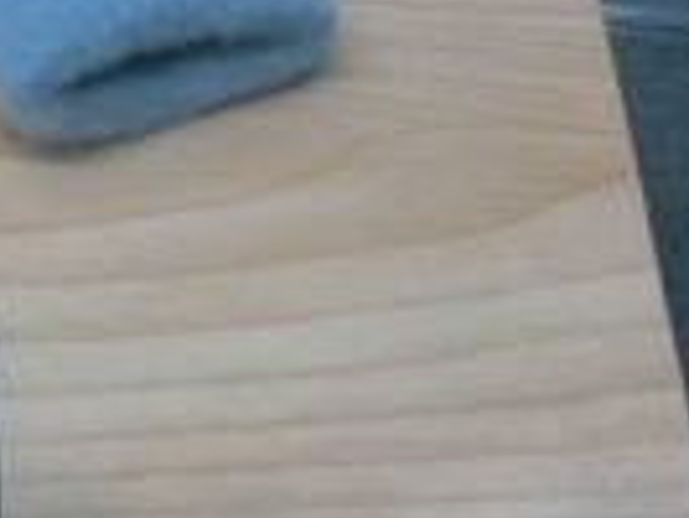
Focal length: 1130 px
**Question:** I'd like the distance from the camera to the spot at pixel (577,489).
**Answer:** 0.137 m.

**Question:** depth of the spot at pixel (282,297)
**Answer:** 0.156 m.

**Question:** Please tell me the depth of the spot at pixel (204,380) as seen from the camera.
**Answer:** 0.145 m.

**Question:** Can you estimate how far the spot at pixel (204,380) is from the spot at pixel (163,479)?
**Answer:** 0.016 m.

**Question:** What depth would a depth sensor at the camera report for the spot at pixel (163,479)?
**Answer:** 0.135 m.

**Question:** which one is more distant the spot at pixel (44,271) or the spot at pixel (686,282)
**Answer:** The spot at pixel (686,282).

